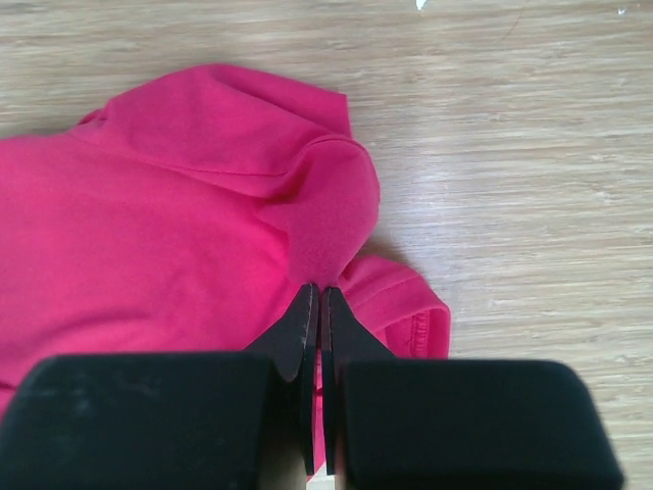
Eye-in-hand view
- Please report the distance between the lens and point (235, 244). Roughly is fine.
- Roughly 25 centimetres.
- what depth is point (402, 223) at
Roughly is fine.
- Roughly 26 centimetres.
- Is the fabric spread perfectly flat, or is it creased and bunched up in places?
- The fabric is creased and bunched up in places.
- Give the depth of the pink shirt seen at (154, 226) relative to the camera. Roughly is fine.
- Roughly 25 centimetres.
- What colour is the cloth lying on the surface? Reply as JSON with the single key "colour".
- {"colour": "pink"}
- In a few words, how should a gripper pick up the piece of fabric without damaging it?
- Pinch a fold and lift gently
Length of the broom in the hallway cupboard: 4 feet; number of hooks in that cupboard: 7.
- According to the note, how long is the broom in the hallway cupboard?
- The broom is 4 feet long.
